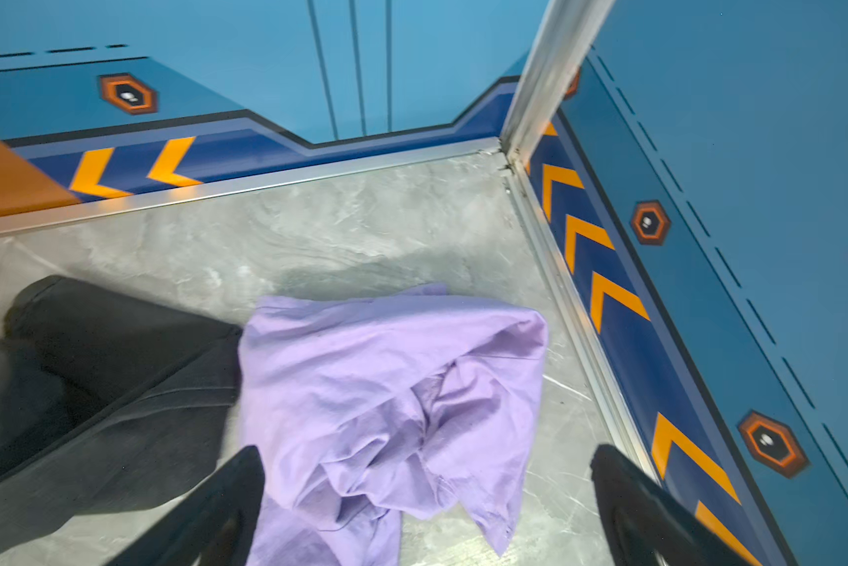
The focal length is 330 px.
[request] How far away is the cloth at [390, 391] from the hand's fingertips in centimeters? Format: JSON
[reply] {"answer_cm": 20.7}
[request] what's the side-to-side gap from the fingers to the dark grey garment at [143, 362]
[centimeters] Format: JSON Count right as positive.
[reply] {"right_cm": -28.4}
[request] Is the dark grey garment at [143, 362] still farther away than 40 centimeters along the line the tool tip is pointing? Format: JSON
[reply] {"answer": false}
